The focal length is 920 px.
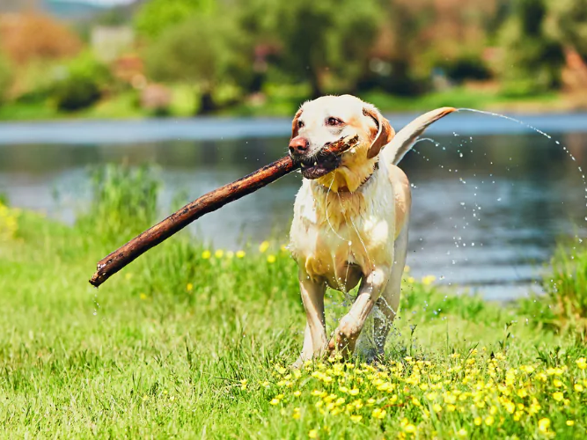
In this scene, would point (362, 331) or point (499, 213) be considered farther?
point (499, 213)

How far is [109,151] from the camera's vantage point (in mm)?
43290

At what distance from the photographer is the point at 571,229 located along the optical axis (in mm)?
17657

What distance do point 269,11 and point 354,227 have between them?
2954 inches

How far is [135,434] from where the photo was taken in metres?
5.03

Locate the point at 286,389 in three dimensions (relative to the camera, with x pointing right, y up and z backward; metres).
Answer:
(-0.04, -0.99, -5.36)

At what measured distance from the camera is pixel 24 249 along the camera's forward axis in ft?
42.7

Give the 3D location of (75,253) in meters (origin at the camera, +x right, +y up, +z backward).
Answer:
(-2.81, -0.43, -11.99)

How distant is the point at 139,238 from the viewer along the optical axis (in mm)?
5884

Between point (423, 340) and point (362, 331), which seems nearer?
point (362, 331)

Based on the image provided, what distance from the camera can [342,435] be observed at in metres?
4.61

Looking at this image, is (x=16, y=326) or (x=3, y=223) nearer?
(x=16, y=326)

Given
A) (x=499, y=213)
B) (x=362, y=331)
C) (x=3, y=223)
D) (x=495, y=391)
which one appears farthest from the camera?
(x=499, y=213)

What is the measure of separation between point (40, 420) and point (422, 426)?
7.36 ft

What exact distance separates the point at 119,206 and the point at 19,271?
199 centimetres

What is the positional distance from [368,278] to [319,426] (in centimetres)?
128

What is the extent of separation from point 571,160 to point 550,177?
5.32 metres

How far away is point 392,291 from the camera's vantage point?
5.93 m

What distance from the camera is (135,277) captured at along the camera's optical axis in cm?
996

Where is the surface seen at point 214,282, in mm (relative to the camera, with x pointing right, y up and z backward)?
(-779, -621, -9093)

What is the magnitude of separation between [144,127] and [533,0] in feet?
108

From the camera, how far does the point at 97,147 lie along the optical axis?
4872 centimetres

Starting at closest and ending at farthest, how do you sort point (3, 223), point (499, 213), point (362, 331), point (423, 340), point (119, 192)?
point (362, 331), point (423, 340), point (119, 192), point (3, 223), point (499, 213)
